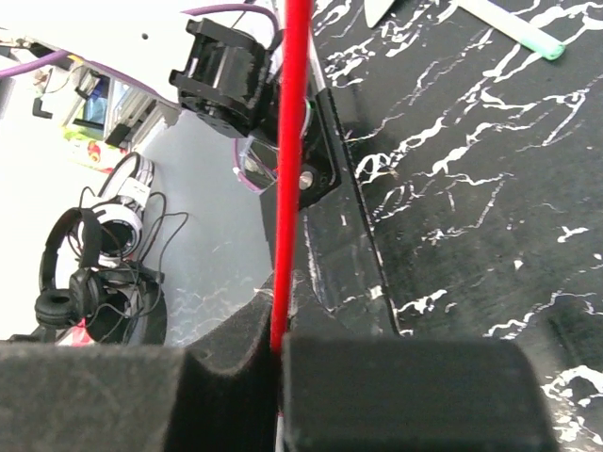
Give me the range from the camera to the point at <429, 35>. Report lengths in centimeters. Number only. 36.2
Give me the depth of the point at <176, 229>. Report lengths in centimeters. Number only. 62.5
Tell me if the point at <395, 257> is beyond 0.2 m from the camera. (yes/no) Yes.
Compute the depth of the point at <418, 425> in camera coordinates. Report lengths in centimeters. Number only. 3.0
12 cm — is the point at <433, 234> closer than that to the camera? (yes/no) No.
